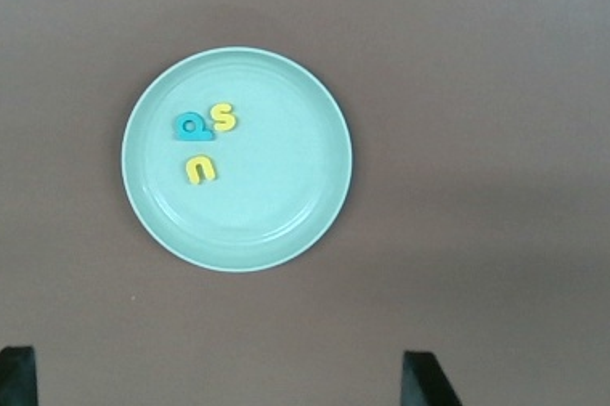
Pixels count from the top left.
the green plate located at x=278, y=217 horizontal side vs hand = right
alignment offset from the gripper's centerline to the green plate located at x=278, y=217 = right by 3 cm; down by 6 cm
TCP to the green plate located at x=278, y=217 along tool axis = 40 cm
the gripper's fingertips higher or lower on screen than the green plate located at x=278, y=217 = lower
